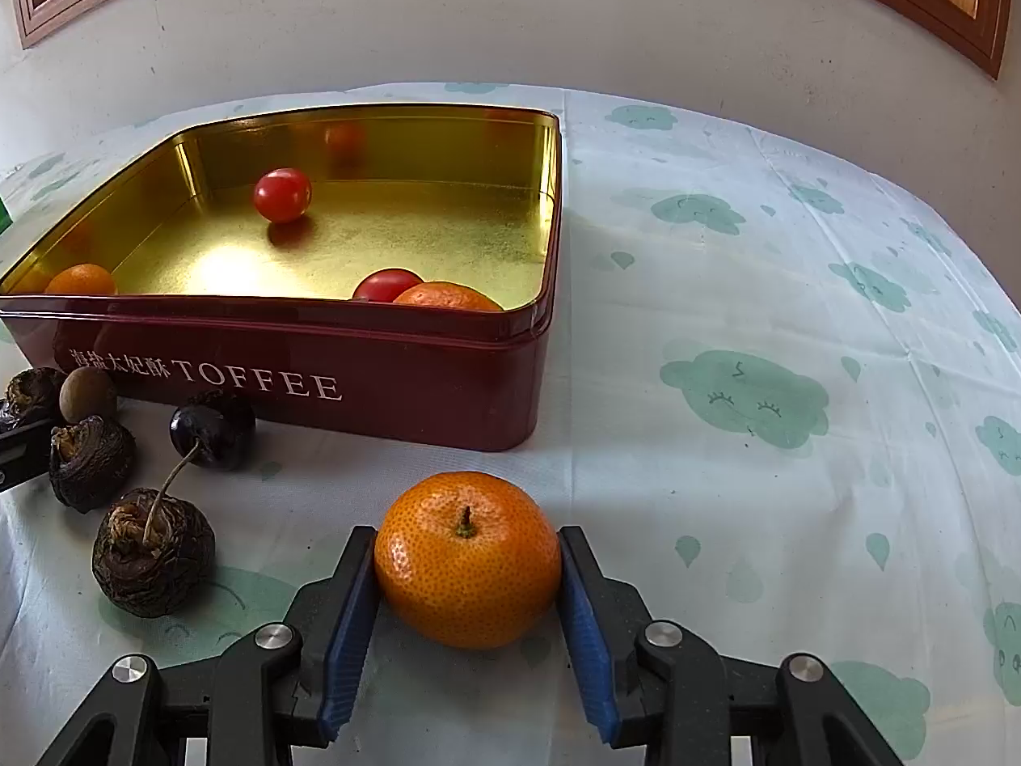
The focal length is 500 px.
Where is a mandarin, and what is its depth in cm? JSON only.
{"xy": [85, 280], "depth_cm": 17.2}
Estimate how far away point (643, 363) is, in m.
0.172
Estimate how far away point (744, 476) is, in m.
0.141
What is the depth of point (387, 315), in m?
0.116
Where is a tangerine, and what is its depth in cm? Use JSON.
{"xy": [466, 550], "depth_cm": 9.6}
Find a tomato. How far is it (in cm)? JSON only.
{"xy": [282, 196], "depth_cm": 22.4}
